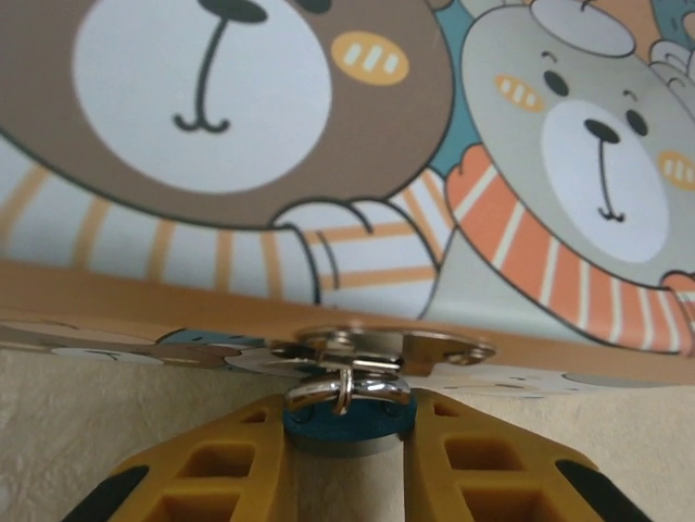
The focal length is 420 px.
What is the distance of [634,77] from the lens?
0.205 feet

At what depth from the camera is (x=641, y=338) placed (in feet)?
0.158

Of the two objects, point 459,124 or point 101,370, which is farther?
point 101,370

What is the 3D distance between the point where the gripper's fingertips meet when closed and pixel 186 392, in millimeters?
36

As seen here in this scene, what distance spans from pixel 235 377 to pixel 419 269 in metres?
0.071

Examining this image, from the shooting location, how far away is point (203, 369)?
9.7 centimetres

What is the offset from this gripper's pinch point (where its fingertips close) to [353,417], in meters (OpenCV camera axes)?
(0.001, -0.005, -0.017)

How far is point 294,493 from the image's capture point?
83mm

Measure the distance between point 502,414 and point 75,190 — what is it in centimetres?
11.9

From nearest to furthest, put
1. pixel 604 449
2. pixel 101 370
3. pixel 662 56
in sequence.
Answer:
pixel 662 56 < pixel 101 370 < pixel 604 449

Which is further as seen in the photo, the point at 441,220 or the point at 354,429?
the point at 354,429

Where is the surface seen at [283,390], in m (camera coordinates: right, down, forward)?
(-0.014, 0.031, 0.100)

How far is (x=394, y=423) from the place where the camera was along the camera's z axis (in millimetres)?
77

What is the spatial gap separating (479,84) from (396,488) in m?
0.092

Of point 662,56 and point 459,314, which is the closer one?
point 459,314

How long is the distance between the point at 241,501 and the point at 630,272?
5.7 centimetres

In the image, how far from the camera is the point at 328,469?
0.099 meters

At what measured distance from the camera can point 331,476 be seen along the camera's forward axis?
9.8 centimetres

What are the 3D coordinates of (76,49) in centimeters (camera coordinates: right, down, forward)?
(-2.3, -1.8, 3.6)

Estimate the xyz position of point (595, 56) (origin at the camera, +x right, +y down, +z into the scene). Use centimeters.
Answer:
(3.7, -2.9, 6.1)

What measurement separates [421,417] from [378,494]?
0.116 ft

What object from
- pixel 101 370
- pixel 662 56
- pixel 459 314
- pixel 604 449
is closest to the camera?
pixel 459 314

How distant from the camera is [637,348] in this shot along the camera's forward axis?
0.048 meters

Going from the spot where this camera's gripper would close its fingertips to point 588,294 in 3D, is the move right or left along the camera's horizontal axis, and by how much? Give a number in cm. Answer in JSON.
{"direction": "right", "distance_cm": 2.7}

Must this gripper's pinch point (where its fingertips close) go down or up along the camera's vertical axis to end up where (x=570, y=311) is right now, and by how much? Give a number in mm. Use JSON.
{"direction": "up", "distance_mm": 28}

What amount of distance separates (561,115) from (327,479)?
0.088 meters

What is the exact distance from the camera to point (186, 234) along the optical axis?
35 millimetres
